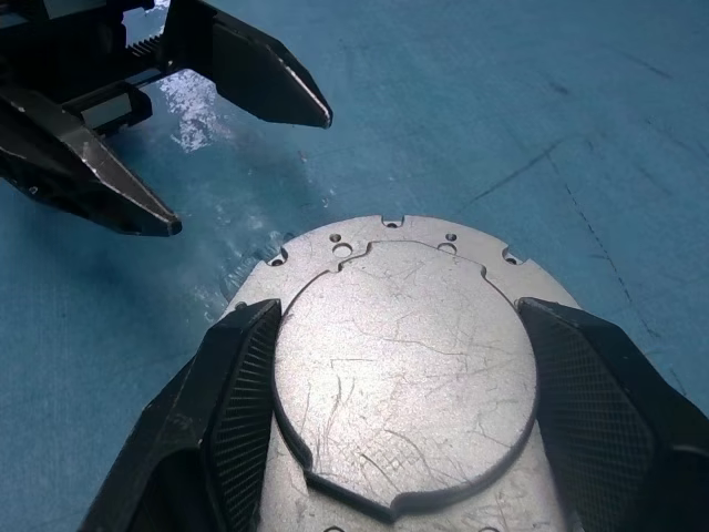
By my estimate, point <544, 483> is 80 millimetres from the camera.
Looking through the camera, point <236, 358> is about 75 millimetres away.
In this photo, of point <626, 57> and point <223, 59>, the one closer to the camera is point <223, 59>.
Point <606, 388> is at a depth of 70 millimetres.
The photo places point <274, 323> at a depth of 96 millimetres.
